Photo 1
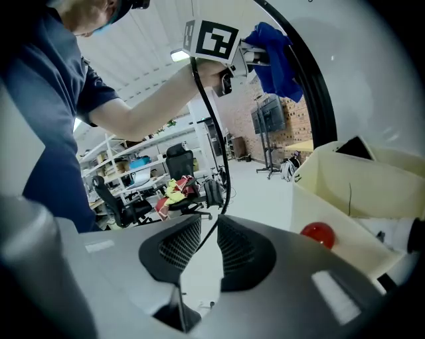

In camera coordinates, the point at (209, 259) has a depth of 0.76m.
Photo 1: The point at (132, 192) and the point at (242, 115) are 3.79m apart.
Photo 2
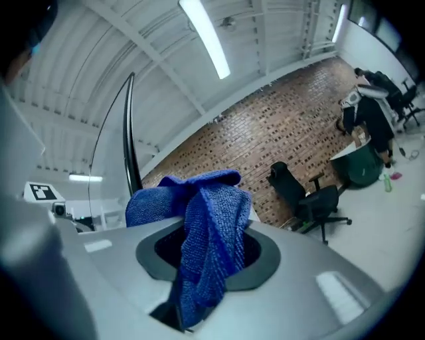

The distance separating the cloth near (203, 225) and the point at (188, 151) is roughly 1.89m.
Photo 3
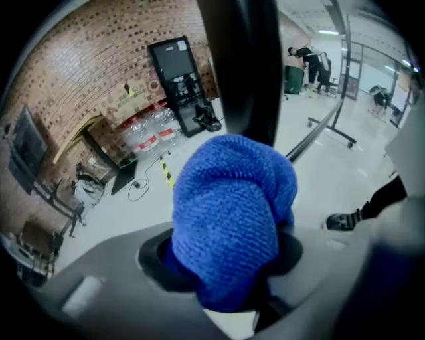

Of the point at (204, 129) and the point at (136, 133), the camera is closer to the point at (136, 133).
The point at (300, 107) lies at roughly 1.11m from the camera.
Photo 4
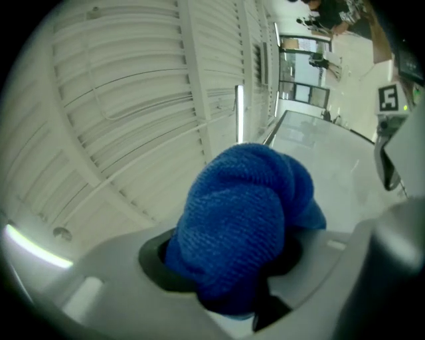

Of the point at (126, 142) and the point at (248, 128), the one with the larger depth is the point at (248, 128).
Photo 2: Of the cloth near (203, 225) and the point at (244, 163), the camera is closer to the cloth near (203, 225).
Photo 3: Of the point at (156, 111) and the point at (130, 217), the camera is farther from the point at (156, 111).
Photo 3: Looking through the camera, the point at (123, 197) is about 0.73m away.
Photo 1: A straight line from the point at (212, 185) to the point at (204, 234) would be 0.79m long.
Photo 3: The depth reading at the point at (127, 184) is 0.83m.
